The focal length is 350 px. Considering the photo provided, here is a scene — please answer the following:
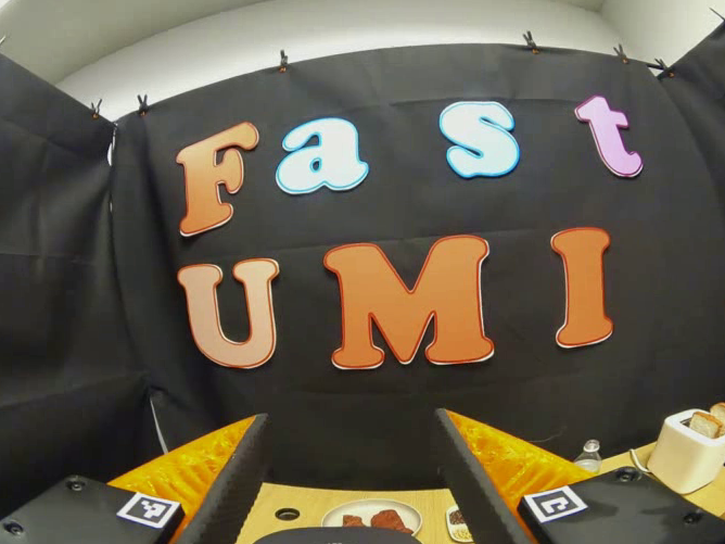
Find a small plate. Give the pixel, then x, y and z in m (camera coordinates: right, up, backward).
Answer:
(372, 518), at (0.033, -0.607, -0.574)

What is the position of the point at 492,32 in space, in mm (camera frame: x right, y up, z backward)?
(515, 1029, -949)

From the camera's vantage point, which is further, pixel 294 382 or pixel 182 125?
pixel 182 125

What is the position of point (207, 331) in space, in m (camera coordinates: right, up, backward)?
(-0.402, -0.179, -0.831)

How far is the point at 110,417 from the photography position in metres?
0.683

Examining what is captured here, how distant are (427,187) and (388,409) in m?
0.570

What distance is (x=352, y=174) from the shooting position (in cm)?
79.9

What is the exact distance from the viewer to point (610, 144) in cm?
67.9

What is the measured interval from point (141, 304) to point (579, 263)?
3.866 ft

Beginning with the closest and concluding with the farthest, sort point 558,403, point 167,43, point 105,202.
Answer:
point 558,403
point 105,202
point 167,43

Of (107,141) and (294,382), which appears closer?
(294,382)

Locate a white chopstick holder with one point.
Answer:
(691, 453)

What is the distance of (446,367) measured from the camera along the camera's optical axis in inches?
27.52

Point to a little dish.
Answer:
(457, 522)

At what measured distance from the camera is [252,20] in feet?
3.459

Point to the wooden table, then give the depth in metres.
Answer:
[288,503], 0.655 metres

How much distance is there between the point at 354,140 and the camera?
812 millimetres

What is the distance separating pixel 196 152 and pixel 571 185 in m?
1.038

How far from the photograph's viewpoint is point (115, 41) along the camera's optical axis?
112.1 centimetres

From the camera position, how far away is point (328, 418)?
29.35 inches

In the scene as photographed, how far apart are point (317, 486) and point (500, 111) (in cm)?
118.8
